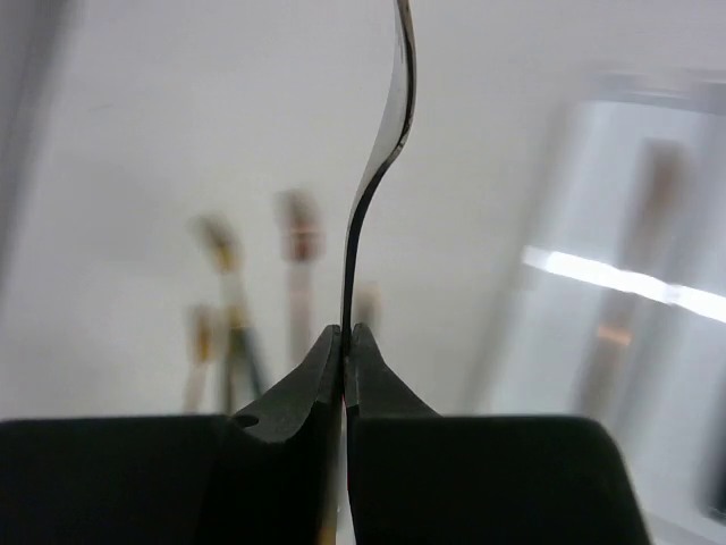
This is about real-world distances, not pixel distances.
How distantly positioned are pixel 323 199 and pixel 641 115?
9.06 inches

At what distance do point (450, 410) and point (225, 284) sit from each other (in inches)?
8.92

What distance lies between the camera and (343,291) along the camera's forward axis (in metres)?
0.353

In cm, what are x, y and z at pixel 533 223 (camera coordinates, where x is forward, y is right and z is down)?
(30.3, 11.4, -3.6)

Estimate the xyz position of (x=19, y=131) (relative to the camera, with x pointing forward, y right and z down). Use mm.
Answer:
(582, -454, -190)

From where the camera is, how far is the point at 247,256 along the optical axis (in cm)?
39.9

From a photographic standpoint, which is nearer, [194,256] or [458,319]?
[458,319]

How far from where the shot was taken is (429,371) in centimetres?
32.7

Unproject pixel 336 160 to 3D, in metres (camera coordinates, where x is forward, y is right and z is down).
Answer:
(0.368, -0.024, -0.094)

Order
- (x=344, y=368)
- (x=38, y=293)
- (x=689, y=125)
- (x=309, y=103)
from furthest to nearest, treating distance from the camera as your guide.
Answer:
1. (x=38, y=293)
2. (x=309, y=103)
3. (x=689, y=125)
4. (x=344, y=368)

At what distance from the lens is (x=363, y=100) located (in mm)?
361

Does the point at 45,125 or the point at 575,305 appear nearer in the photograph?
the point at 575,305

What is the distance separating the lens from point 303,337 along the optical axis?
0.371 metres

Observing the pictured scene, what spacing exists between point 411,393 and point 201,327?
0.368m

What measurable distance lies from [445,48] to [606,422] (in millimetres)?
283

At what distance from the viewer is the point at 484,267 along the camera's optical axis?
315 millimetres

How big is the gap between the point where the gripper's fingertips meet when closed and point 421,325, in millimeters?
189

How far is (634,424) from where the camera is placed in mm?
267

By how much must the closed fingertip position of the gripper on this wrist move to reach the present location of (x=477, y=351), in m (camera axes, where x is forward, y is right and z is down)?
(0.165, 0.083, 0.034)

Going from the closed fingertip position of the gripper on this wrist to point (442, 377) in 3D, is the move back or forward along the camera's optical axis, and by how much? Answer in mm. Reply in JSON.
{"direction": "forward", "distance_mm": 173}

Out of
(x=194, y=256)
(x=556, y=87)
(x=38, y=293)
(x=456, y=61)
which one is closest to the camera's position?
(x=556, y=87)

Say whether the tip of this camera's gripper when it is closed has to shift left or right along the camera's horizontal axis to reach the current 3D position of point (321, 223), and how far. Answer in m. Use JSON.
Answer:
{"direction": "left", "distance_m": 0.031}

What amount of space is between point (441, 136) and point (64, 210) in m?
0.444

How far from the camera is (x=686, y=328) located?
0.259 metres

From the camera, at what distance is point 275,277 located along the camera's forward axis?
1.268 ft

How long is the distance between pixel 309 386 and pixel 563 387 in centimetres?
24.2

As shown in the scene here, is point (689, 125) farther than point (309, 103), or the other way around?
point (309, 103)
